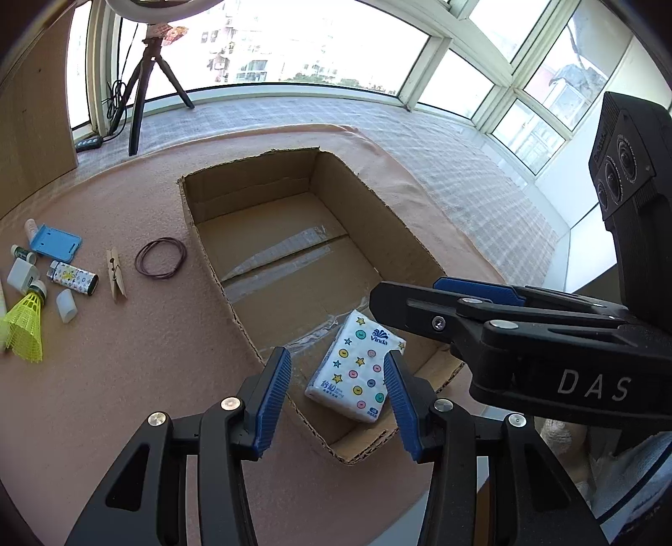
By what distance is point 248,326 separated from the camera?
20.3cm

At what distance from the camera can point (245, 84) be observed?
433 millimetres

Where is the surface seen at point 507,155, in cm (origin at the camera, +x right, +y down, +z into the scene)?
(94.1, -72.9, 107.2)

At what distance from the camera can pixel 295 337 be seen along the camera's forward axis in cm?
21.1

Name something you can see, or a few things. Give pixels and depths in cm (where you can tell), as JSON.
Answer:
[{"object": "patterned lighter", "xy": [74, 277]}, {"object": "white tissue pack", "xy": [357, 374], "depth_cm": 17.7}, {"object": "open cardboard box", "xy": [252, 168], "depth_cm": 23.0}]

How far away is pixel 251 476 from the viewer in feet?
0.477

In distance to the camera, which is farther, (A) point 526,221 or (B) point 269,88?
(A) point 526,221

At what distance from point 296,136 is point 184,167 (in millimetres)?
200

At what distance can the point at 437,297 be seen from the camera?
9.2 centimetres

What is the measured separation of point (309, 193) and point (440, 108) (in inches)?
40.75

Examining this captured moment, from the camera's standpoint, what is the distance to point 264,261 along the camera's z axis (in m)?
0.237

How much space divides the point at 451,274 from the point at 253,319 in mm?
257

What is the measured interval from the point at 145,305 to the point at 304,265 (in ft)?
0.517

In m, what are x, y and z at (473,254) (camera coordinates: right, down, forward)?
(0.217, -0.052, 0.371)

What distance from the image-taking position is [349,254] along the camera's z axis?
0.276 m

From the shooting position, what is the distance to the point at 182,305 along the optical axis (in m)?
0.194

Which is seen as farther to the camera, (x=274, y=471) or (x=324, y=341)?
(x=324, y=341)

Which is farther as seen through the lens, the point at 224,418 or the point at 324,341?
the point at 324,341
